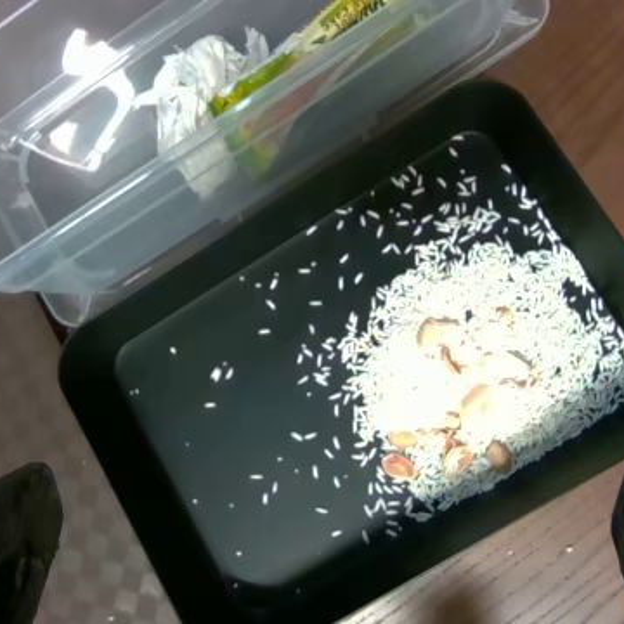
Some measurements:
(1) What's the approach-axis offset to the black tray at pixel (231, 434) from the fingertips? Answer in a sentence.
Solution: The forward offset of the black tray at pixel (231, 434) from the gripper's fingertips along the gripper's axis is 18.1 centimeters.
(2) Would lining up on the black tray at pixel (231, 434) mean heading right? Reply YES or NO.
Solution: NO
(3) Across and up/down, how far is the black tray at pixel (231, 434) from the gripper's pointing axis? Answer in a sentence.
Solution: The sideways and vertical offset from the gripper's axis to the black tray at pixel (231, 434) is 5.5 centimeters to the left and 12.0 centimeters down.
